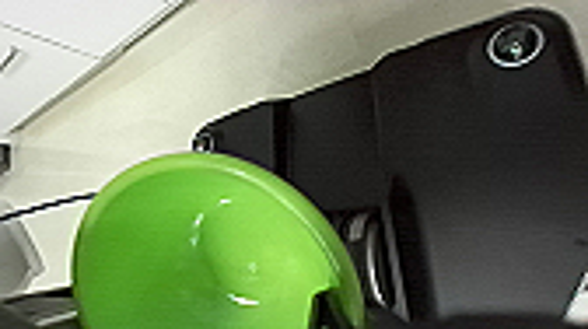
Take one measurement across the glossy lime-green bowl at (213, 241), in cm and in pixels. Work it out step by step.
True span: about 12.0 cm
Endpoints: (78, 241), (337, 241)
Apparent span = 337 - 78 = 259 px
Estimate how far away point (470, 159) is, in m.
0.386
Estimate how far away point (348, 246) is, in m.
0.347
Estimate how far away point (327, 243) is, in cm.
12.9
